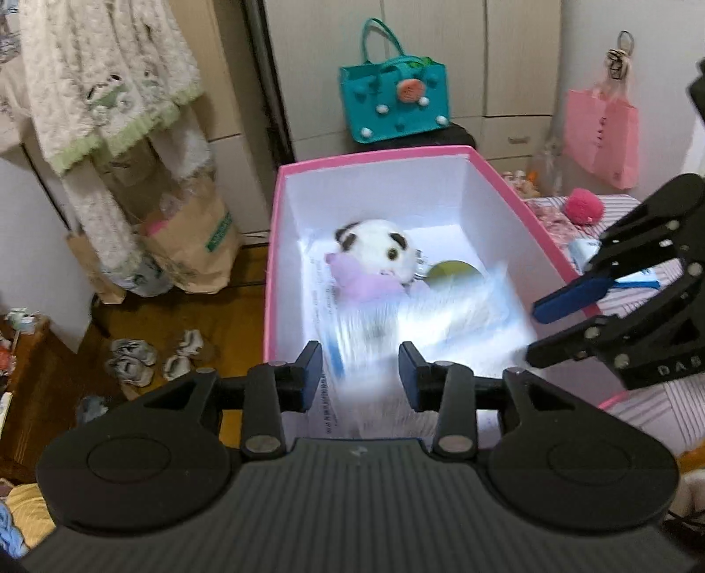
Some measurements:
right or left: where does the white plush panda have to go to get to the blue-and-white tissue pack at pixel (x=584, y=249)? right
Would a person carrying the blue-and-white tissue pack over to the box at pixel (x=456, y=207) have to move it toward the right or the left side of the photo? left
